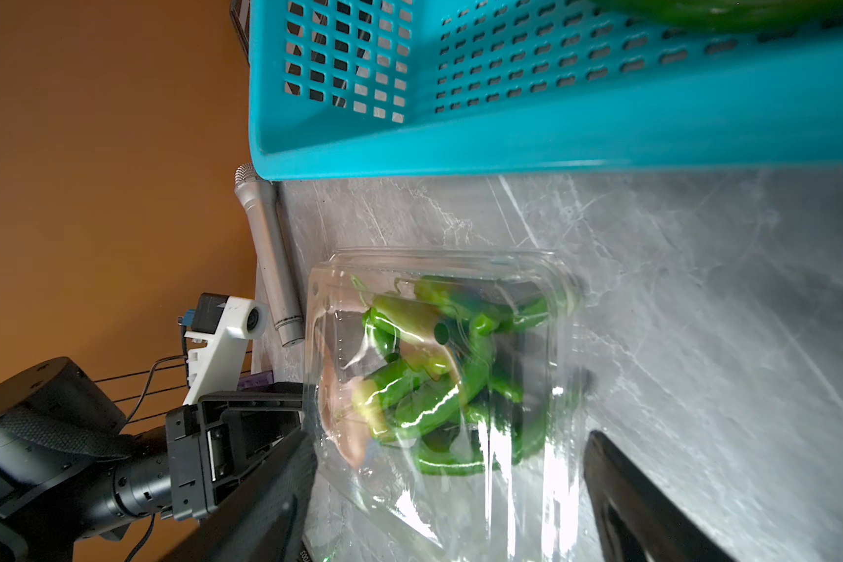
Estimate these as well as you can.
<question>How far in front of the end effector tip, along its axis, is the silver microphone at x=255, y=191?
(A) 35 cm (B) 6 cm (C) 19 cm (D) 11 cm</question>
<answer>A</answer>
<question>In the approach direction, what's the distance between the fingertips and the pepper at x=723, y=3?
(A) 8 cm (B) 13 cm</question>
<answer>A</answer>
<question>Would the teal basket at x=422, y=75 remain out ahead of the end effector after it moves 8 cm forward?
(A) Yes (B) No</question>
<answer>A</answer>
<question>To get the tool pointing straight at the pepper at x=723, y=3, which way do I go and by how much?
(A) 9 cm left, 11 cm down (B) 9 cm right, 11 cm down (C) 9 cm right, 11 cm up (D) 9 cm left, 11 cm up</question>
<answer>C</answer>
